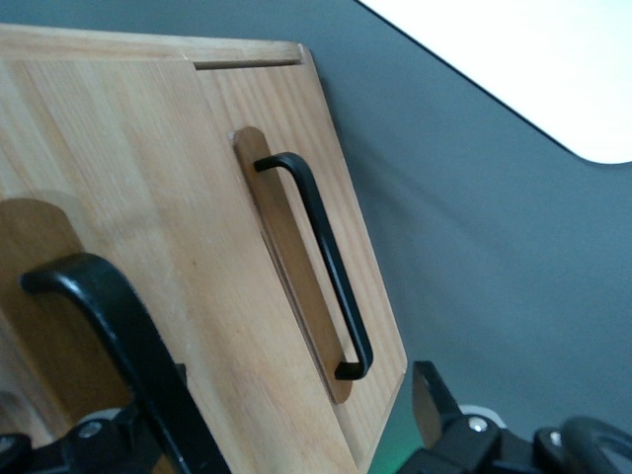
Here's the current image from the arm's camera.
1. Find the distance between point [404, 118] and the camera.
It's roughly 32.0cm from the lens.
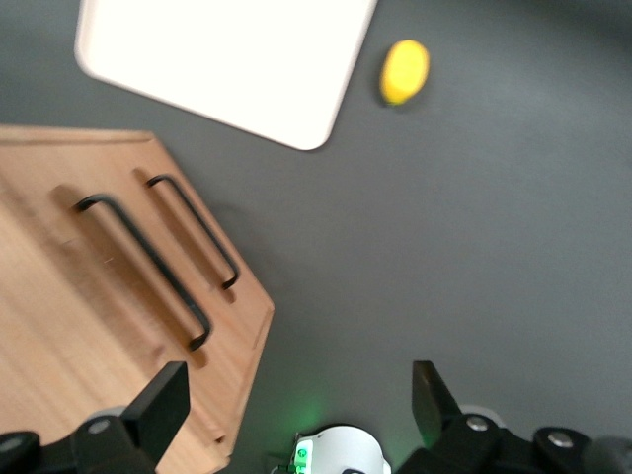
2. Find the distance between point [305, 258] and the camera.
It's roughly 63.2cm from the lens.
